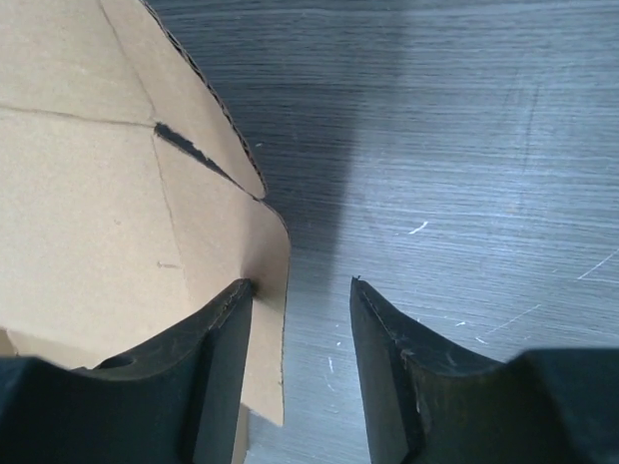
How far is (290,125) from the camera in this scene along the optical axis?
214 mm

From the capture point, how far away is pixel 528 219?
203 mm

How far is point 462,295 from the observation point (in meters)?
0.237

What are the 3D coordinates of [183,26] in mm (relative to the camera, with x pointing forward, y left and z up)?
(203, 66, 107)

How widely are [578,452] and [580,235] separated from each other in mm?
207

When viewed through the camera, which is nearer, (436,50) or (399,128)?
(436,50)

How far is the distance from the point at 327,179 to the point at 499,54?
0.331 ft

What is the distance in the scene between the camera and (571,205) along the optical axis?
0.194 meters

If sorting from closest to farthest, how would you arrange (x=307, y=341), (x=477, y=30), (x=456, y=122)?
(x=477, y=30) → (x=456, y=122) → (x=307, y=341)

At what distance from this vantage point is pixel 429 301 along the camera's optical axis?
24.6 cm

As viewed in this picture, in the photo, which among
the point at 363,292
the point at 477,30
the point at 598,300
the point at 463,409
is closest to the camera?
the point at 463,409

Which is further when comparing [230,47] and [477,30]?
[230,47]

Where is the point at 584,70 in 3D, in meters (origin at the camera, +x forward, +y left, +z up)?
(0.166, -0.115, 0.068)

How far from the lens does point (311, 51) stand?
192mm

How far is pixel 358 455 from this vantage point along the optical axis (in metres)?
0.351

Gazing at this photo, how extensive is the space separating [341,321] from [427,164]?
0.127 metres

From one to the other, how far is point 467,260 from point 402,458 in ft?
0.551

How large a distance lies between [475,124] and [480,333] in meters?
0.134

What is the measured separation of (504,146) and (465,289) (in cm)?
8.9

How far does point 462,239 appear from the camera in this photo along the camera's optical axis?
0.219 m

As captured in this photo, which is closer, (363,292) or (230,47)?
(363,292)

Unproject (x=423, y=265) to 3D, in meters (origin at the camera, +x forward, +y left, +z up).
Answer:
(0.234, -0.068, -0.020)

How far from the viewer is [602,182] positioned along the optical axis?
18.5cm
